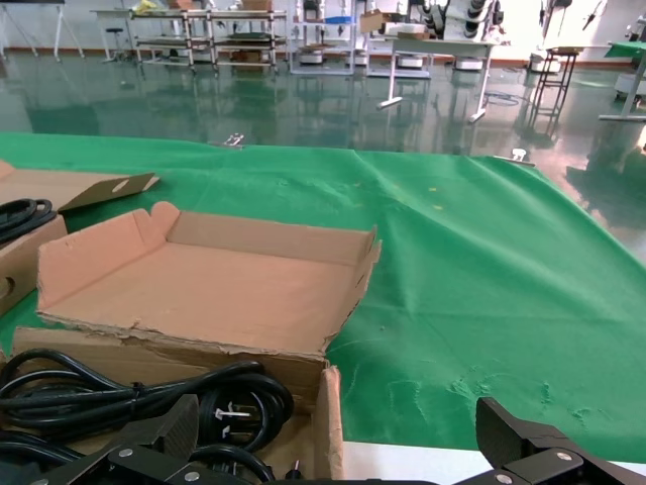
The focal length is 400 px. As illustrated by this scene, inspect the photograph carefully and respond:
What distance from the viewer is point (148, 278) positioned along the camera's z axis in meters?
0.367

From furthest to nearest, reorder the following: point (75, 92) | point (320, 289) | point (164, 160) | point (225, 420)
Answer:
point (75, 92) → point (164, 160) → point (320, 289) → point (225, 420)

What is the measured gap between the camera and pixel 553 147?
2.734 m

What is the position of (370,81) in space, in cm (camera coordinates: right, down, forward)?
(47.7, -169.3, 410.0)

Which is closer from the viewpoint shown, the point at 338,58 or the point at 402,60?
the point at 402,60

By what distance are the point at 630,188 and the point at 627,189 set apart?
0.102 ft

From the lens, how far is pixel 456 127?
9.863 feet

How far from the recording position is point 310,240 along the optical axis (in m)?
0.432

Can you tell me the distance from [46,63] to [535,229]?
19.406 ft

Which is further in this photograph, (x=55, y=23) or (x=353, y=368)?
(x=55, y=23)

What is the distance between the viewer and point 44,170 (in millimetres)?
622

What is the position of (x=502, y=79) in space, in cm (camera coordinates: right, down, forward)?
(191.9, -178.7, 425.0)

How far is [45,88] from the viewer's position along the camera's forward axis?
3825mm

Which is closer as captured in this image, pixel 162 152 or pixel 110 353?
pixel 110 353

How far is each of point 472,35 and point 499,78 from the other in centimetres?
163.4

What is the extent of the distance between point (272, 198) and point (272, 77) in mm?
4084

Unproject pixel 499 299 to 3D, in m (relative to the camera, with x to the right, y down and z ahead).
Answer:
(0.167, 0.053, 0.377)

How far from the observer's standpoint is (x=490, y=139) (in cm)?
282.4

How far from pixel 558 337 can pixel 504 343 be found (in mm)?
50

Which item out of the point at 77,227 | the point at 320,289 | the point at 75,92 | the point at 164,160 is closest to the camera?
the point at 320,289

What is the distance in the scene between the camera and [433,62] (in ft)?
14.895

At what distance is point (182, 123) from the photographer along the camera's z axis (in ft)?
10.081

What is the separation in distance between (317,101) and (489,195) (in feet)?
10.507
